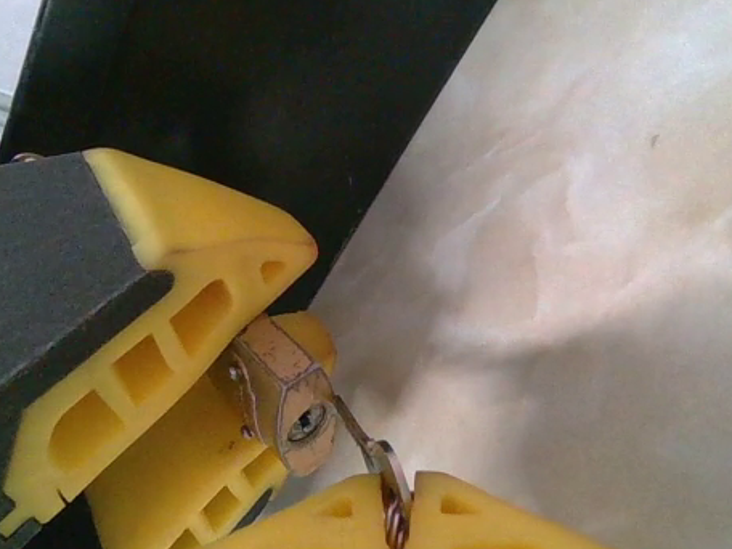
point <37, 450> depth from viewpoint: 8.3 cm
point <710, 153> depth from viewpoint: 8.9 cm
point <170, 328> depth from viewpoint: 9.4 cm
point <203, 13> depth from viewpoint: 12.7 cm
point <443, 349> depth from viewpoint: 12.9 cm
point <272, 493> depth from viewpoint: 13.9 cm
